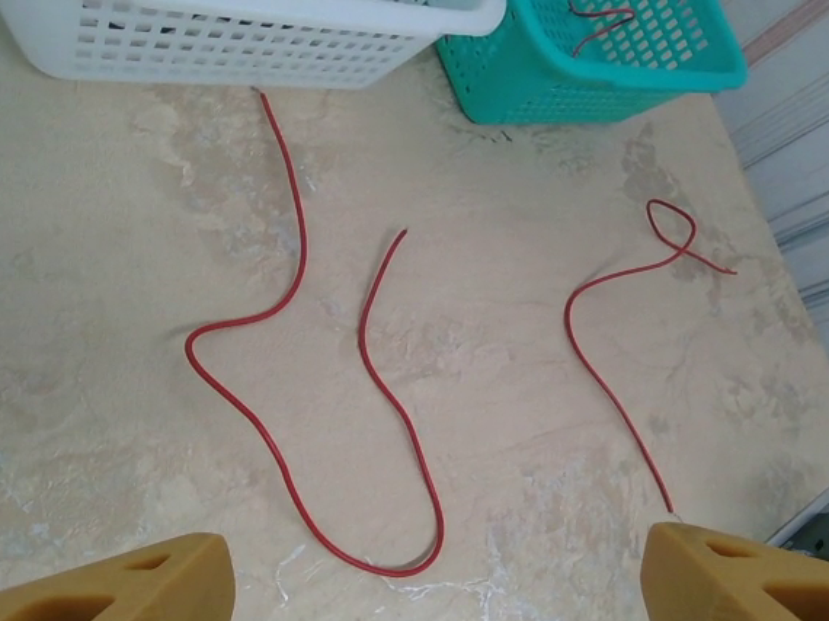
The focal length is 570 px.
**how much sideways and how much vertical for the gripper to target the white basket @ (x=221, y=42)
(Unit: mm) Return JSON. Count left and up as positive.**
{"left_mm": 100, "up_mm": 84}

**Tell me how the hand must move, in its own frame, to be at the teal basket @ (x=518, y=73). (Unit: mm) Return JSON. Count left and up and forward as positive.**
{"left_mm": -55, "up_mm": 70, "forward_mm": 332}

